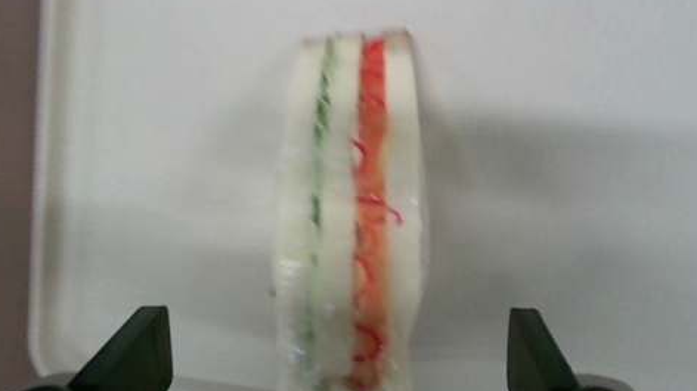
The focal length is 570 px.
How far must the fingertips go to be at the tray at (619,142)?
a) 0.158 m
b) 0.319 m

a

Would moving the gripper 0.01 m in its pointing direction leave it still before the sandwich?
a) Yes
b) No

a

sideways and vertical correction to aim the gripper at the sandwich?

right by 0.001 m, up by 0.006 m

